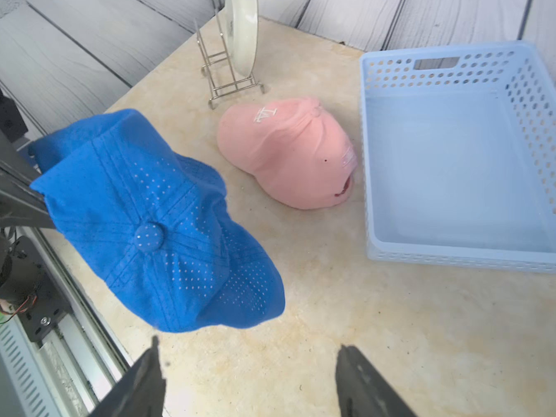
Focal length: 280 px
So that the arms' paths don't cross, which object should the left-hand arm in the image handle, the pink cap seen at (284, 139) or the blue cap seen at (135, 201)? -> the blue cap
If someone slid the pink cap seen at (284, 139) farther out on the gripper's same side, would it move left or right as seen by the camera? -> right
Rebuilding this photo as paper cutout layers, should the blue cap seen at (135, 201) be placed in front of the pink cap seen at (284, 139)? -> yes
